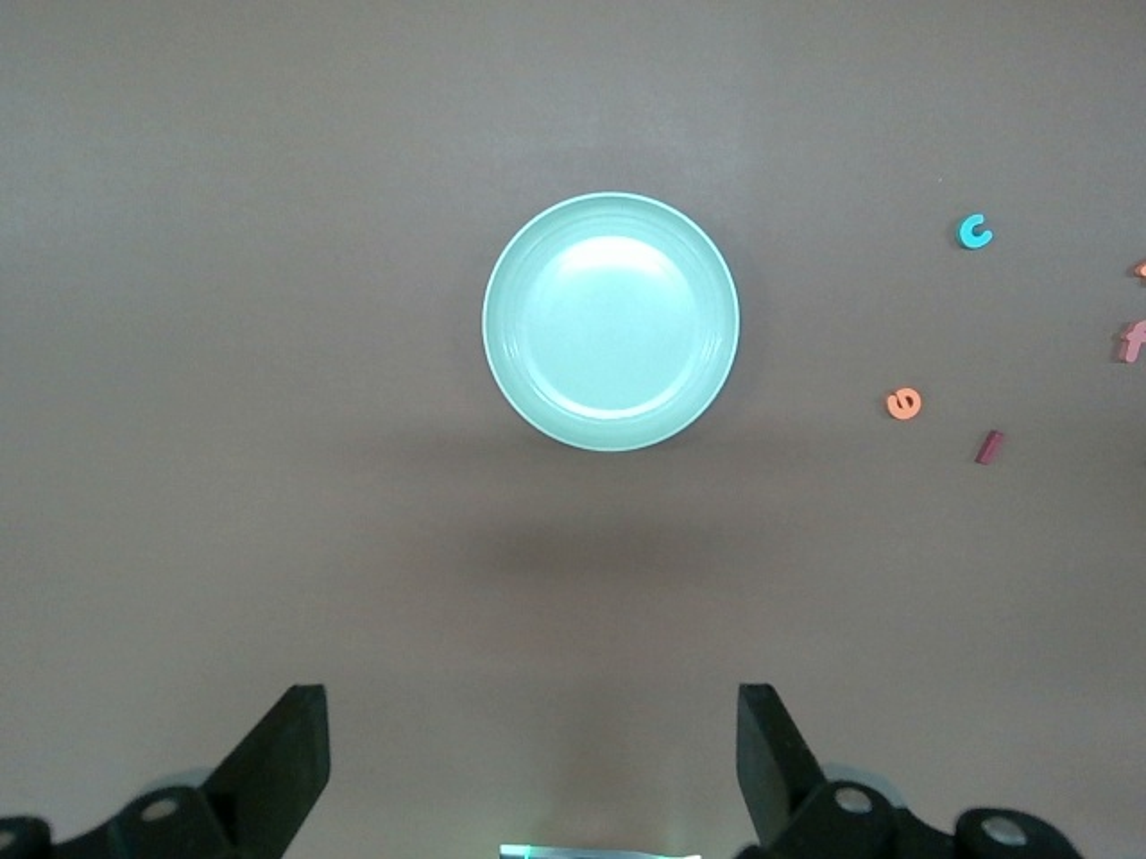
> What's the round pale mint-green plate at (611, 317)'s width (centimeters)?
The round pale mint-green plate at (611, 317): about 19.6 cm.
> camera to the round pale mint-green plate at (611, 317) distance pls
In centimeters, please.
The round pale mint-green plate at (611, 317) sits about 55.3 cm away.
